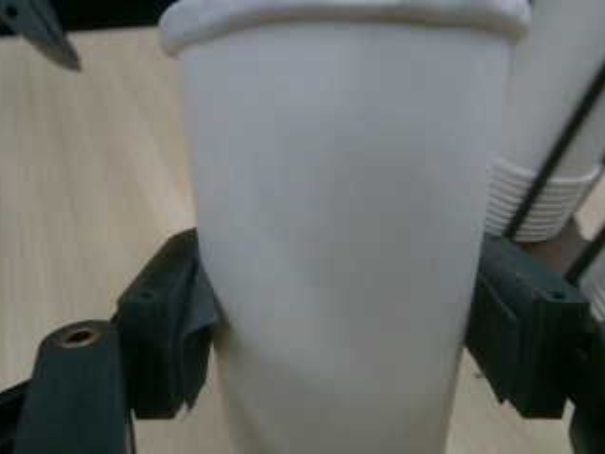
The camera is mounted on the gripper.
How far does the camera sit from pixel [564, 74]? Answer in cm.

18.7 centimetres.

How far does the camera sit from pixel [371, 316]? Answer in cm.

6.5 centimetres.

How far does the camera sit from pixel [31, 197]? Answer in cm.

24.5 centimetres.

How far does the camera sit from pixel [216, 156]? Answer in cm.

6.3 centimetres.

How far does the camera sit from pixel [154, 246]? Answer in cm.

22.6 centimetres.

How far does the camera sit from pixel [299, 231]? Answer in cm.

6.0 centimetres.

